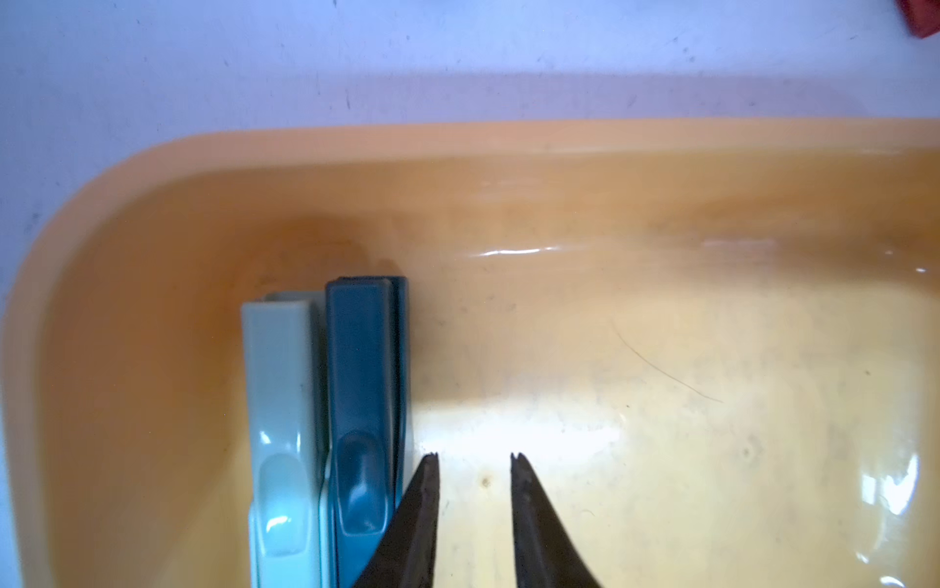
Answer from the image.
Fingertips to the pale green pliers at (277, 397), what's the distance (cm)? 6.4
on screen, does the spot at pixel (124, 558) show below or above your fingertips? below
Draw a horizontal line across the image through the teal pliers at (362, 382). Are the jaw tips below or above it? below
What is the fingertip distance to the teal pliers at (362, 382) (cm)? 4.4
